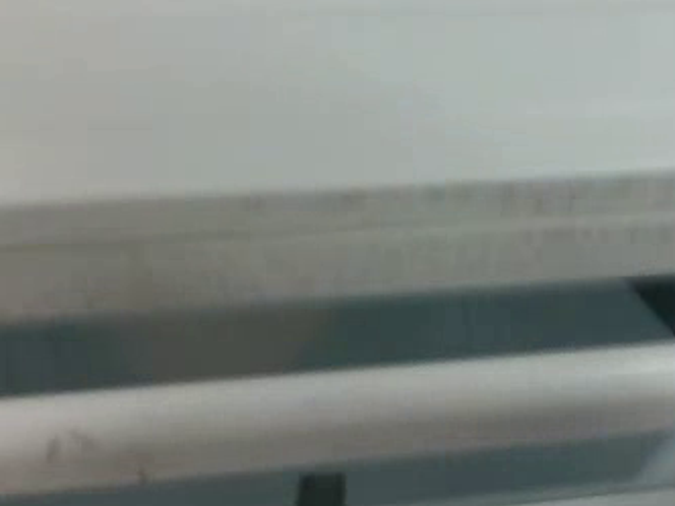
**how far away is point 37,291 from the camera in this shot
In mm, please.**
318 mm.

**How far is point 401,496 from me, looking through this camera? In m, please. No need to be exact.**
0.49 m.

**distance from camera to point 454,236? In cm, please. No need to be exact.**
33 cm.

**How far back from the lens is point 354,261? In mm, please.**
326 mm.

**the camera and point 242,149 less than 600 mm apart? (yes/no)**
Yes.

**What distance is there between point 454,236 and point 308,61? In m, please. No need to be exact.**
0.06 m.

